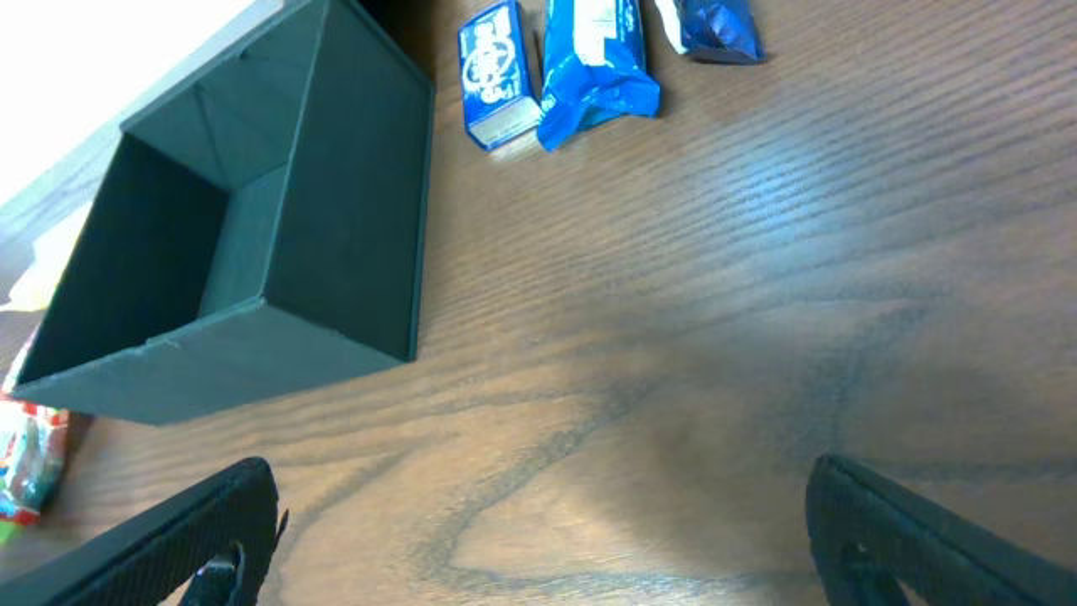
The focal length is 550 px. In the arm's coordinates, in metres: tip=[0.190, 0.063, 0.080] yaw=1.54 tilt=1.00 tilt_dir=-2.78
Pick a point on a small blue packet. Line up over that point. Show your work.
Small blue packet: pixel (599, 86)
Spot straight below the gripper: (689, 533)
Gap right in the picture ≈ -0.009 m
Gap up in the picture ≈ 0.169 m
Picture right, in the arm's axes = (cos(yaw), sin(yaw)) = (cos(1.54), sin(1.54)) = (0.031, 1.000)
Picture up, in the arm's axes = (-sin(yaw), cos(yaw)) = (-1.000, 0.031)
Move = gap right × picture right + gap up × picture up = -0.009 × (0.031, 1.000) + 0.169 × (-1.000, 0.031) = (-0.169, -0.004) m
Goal = tip + move = (0.190, 0.063) + (-0.169, -0.004) = (0.021, 0.059) m
Distance to move = √((-0.169)² + (-0.004)²) = 0.169 m
Lined up before the move (within 0.02 m)? 0.169 ≥ 0.02, so no
